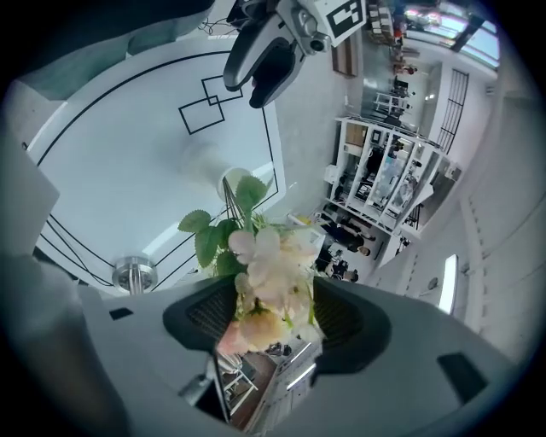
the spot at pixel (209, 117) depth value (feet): 0.8
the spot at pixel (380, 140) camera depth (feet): 5.5
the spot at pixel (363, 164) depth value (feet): 7.1
